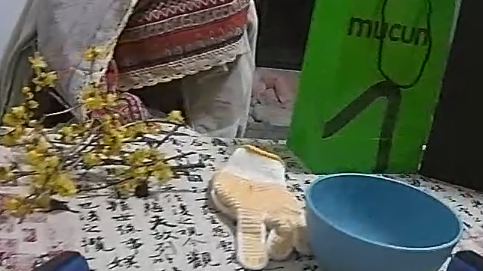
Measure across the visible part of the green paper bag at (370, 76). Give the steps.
True size ≈ 19.6 cm
Endpoints: (303, 63), (439, 90)
Size in the image = sqrt((439 - 303)^2 + (90 - 63)^2) = 139 px
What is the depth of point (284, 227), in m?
0.56
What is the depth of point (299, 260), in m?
0.53
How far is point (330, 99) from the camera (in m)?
0.72
